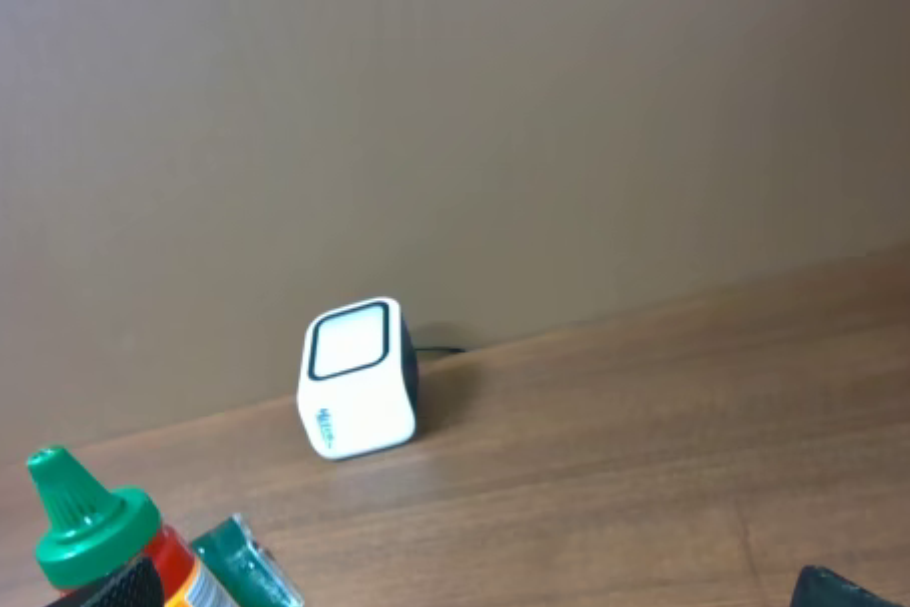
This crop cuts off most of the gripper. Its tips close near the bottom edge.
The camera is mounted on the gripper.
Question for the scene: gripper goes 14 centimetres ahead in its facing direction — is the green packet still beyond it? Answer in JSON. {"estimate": true}
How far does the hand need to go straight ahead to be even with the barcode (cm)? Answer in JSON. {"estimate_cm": 11.6}
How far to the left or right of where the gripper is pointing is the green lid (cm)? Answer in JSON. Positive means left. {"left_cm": 12.6}
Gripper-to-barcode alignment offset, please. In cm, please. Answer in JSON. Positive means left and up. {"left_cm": 10.3, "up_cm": -11.9}
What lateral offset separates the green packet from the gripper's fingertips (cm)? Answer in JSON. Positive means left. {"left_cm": 16.1}
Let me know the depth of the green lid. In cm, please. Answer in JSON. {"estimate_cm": 21.9}
